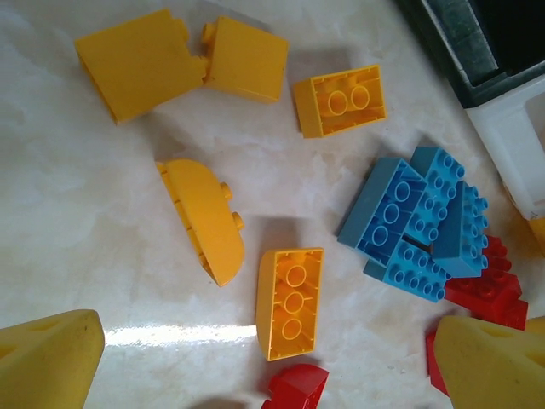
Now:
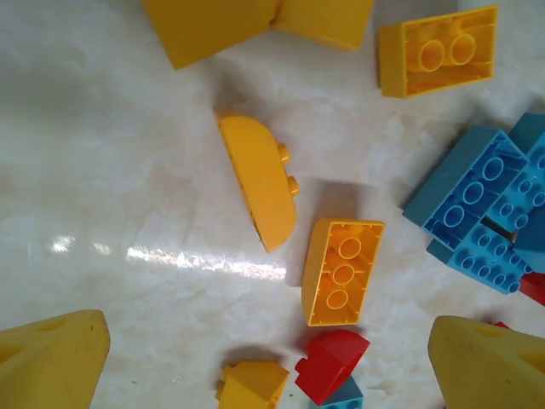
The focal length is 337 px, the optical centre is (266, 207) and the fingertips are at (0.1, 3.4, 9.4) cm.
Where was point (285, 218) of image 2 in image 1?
[234, 251]
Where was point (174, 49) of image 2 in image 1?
[116, 103]
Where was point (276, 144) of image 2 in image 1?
[218, 183]
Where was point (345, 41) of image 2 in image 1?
[266, 94]
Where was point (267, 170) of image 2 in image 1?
[213, 206]
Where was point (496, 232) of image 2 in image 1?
[416, 246]
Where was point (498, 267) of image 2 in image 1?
[424, 277]
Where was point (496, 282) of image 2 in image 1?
[426, 291]
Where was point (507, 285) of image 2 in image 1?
[435, 293]
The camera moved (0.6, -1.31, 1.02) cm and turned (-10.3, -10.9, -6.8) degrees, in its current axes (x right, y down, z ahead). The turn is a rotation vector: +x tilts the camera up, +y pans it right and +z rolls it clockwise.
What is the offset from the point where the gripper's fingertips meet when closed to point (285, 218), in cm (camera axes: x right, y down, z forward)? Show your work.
In image 1: (234, 251)
Lens distortion: small
With the camera's turn undone = (234, 251) rotated by (10.3, 10.9, 6.8) degrees = (297, 190)
Disparity in y = 190 - 218 = -28 px
Pixels from centre = 190 - 207 = -17 px
Depth = (focal length * move down - pixels from centre * move ahead) / disparity = (337 * (-1.31) - (-17) * 1.02) / (-28) = (-441.47 - (-17.34)) / (-28) = -424.13 / (-28) = 15.1 cm
Right of the camera = (x - centre x) * depth / focal length = (285 - 266) * 15.1 / 337 = 0.9 cm
Down from the camera = (y - centre y) * depth / focal length = (218 - 207) * 15.1 / 337 = 0.5 cm
Offset = (right, down, depth) - fingertips = (0.9, 0.5, 15.1) - (0.1, 3.4, 9.4) = (0.8, -2.9, 5.7) cm
Would the fingertips close on that exact spot? no
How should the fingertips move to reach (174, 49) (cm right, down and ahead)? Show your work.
In image 1: (116, 103)
Lens distortion: small
With the camera's turn undone = (116, 103) rotated by (10.3, 10.9, 6.8) degrees = (196, 27)
Disparity in x = 196 - 174 = 22 px
Pixels from centre = 196 - 266 = -70 px
Depth = (focal length * move right - pixels from centre * move ahead) / disparity = (337 * 0.6 - (-70) * 1.02) / 22 = (202.2 - (-71.4)) / 22 = 273.6 / 22 = 12.4 cm
Right of the camera = (x - centre x) * depth / focal length = (174 - 266) * 12.4 / 337 = -3.4 cm
Down from the camera = (y - centre y) * depth / focal length = (49 - 207) * 12.4 / 337 = -5.8 cm
Offset = (right, down, depth) - fingertips = (-3.4, -5.8, 12.4) - (0.1, 3.4, 9.4) = (-3.5, -9.2, 3.0) cm
Would the fingertips close on that exact spot? no
